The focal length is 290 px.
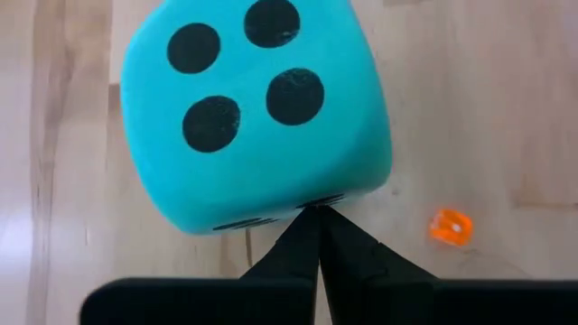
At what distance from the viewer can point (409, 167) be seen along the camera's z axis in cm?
15.2

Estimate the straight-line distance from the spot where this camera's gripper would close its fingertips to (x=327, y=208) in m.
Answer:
0.009

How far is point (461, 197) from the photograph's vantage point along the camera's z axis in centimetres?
14.6

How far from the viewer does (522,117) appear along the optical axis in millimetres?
149

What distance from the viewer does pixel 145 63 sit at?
9.0cm

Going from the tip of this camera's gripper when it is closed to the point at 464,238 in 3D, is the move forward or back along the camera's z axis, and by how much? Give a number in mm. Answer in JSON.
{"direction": "forward", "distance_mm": 22}

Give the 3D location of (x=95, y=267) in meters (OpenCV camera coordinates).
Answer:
(-0.109, 0.057, 0.162)

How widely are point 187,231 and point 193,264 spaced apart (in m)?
0.07

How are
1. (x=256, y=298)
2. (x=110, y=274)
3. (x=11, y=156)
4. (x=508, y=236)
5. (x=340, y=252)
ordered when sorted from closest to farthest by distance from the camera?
(x=256, y=298) < (x=340, y=252) < (x=508, y=236) < (x=110, y=274) < (x=11, y=156)

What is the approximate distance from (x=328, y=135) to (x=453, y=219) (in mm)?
91

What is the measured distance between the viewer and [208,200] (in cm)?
8.3

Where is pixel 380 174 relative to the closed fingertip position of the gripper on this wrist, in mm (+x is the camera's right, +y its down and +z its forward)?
(18, -16, -18)

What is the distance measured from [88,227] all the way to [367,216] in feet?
0.51

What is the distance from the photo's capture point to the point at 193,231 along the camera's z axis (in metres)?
0.09

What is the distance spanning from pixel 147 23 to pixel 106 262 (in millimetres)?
133

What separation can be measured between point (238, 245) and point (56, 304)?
108mm

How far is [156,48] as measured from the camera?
91mm

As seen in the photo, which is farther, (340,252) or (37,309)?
(37,309)

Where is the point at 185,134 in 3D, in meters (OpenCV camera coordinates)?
(-0.031, -0.009, 0.085)

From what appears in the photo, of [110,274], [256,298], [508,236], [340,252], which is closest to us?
[256,298]

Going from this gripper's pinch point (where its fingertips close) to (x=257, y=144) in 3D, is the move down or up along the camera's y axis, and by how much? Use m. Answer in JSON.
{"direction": "up", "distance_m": 0.025}

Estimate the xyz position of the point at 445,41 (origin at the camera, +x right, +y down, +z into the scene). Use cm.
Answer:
(8.6, -7.0, 16.2)

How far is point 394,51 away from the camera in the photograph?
165 millimetres

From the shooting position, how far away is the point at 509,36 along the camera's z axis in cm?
15.9

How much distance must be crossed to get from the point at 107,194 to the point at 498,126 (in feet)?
0.71

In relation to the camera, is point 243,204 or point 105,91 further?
point 105,91

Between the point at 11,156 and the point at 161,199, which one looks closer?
the point at 161,199
